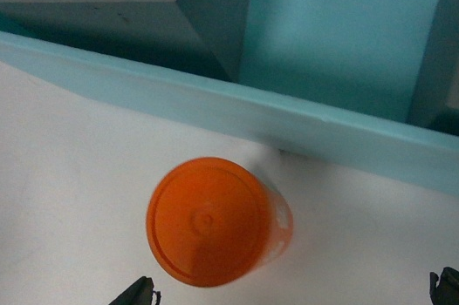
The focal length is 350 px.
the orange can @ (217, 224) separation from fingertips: 34 mm
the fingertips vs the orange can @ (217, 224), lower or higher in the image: lower
